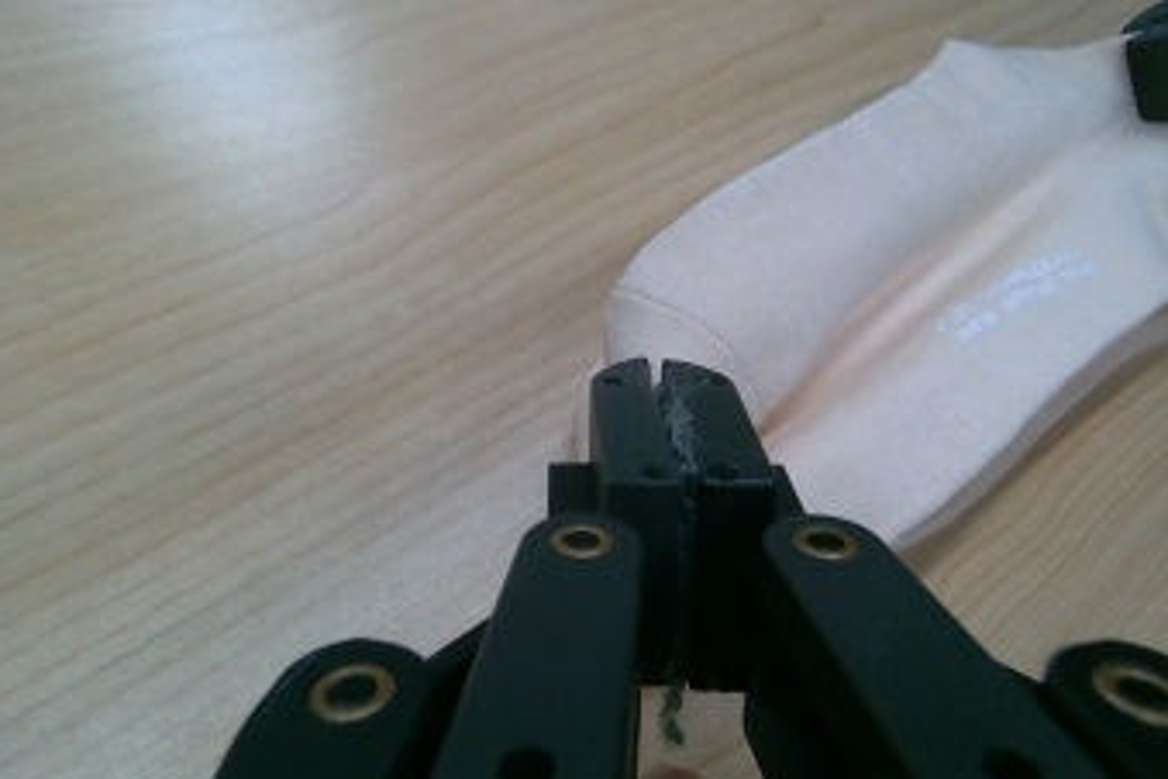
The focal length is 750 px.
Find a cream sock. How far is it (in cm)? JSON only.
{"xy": [928, 270], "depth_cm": 15.5}
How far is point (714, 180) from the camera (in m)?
0.187
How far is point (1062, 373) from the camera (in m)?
0.141
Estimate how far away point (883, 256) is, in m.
0.146
